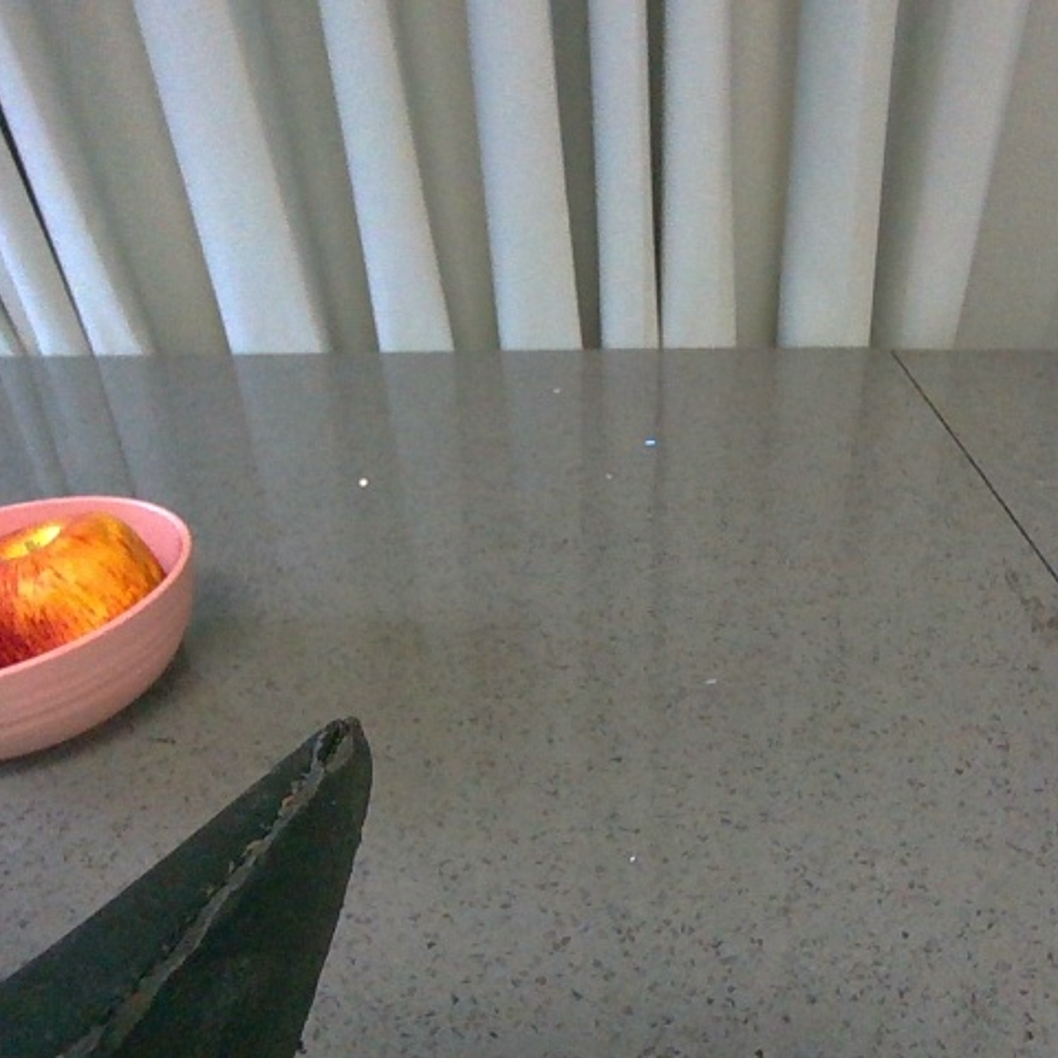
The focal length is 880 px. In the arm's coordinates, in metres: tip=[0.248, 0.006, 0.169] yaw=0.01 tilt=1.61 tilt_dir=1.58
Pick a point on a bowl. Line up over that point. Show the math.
Bowl: at (54, 664)
Going straight down, the gripper lands: below the image
Error right in the image: about -0.199 m
Error up in the image: about 0.154 m
Image right, in the arm's axes = (cos(yaw), sin(yaw)) = (cos(0.01), sin(0.01)) = (1.000, 0.010)
Image up, in the arm's axes = (-sin(yaw), cos(yaw)) = (-0.010, 1.000)
Move = error right * image right + error up * image up = -0.199 * (1.000, 0.010) + 0.154 * (-0.010, 1.000) = (-0.201, 0.152) m
Target = tip + move = (0.248, 0.006) + (-0.201, 0.152) = (0.047, 0.158) m
Length of the move = sqrt((-0.201)^2 + 0.152^2) = 0.252 m
Lined up already (within 0.02 m)? 0.252 >= 0.02, so no
